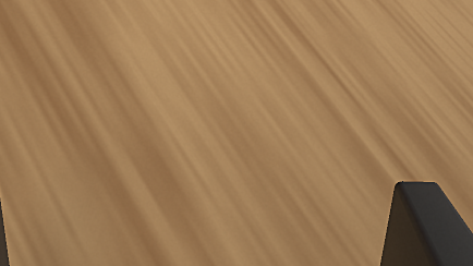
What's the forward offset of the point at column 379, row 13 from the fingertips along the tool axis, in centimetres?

8.1 centimetres

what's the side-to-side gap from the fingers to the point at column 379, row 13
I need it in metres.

0.045 metres to the right

